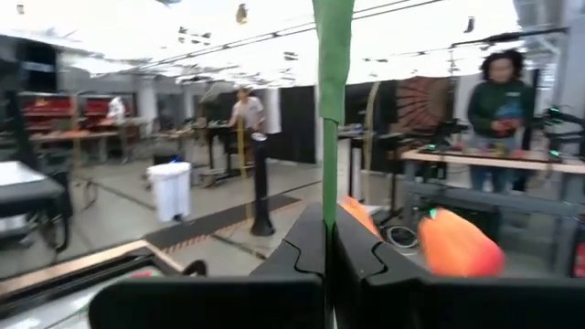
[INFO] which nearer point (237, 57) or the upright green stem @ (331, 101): upright green stem @ (331, 101)
